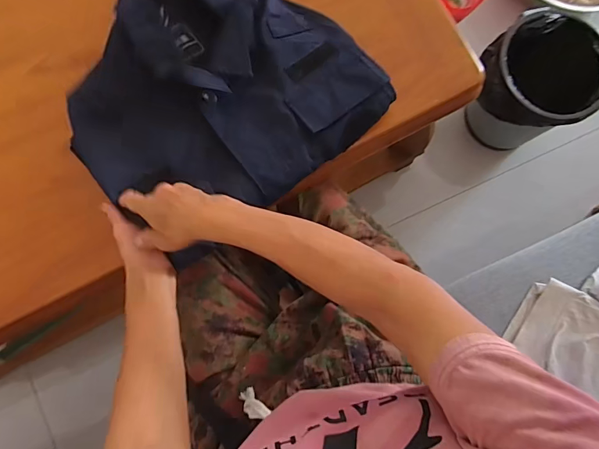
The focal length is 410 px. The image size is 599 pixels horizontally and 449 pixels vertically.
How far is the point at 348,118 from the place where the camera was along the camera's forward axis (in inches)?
20.51

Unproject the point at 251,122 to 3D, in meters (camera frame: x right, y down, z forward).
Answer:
(-0.060, -0.130, 0.526)

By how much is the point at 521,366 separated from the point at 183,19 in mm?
562

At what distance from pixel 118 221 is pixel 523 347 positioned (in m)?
0.551

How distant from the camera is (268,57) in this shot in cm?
53.7

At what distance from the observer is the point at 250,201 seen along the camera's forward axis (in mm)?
508

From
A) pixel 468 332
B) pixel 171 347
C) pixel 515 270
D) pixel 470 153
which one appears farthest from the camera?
pixel 470 153

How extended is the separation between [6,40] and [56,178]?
20.0cm

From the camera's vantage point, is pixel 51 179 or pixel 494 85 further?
pixel 494 85

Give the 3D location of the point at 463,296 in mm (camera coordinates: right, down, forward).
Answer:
(248, 109, 592)

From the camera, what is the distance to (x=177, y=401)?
0.399m

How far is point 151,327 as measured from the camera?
1.401 feet

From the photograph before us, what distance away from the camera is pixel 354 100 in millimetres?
520

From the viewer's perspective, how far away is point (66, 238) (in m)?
0.580

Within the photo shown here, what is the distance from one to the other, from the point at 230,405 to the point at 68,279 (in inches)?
10.80

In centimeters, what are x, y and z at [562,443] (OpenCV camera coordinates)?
(13.0, 10.8, 18.8)

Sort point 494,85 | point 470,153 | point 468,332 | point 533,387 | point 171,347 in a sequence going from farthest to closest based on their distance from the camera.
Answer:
point 470,153, point 494,85, point 171,347, point 468,332, point 533,387

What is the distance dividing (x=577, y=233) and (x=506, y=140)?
471mm

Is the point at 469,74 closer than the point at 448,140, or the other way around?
the point at 469,74

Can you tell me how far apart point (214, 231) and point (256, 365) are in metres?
0.227

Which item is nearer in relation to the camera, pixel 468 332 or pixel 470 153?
pixel 468 332

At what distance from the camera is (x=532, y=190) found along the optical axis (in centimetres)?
120.7

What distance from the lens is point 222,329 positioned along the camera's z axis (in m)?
0.557
